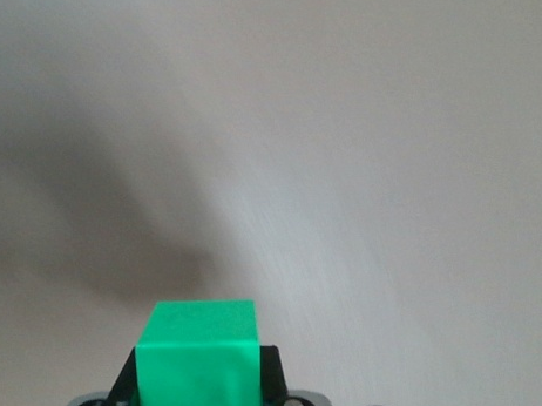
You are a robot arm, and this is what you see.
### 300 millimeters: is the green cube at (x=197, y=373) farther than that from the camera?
nope

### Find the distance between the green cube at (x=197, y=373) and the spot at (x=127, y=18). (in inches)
I'd say 6.2 inches.

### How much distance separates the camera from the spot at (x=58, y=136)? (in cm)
It's 19.8 centimeters away.

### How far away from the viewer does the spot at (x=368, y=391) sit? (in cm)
Its depth is about 23.1 centimeters.

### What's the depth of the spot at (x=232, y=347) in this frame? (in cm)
It's roughly 12.2 centimeters from the lens.

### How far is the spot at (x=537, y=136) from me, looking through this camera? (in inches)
I'd say 9.4 inches.

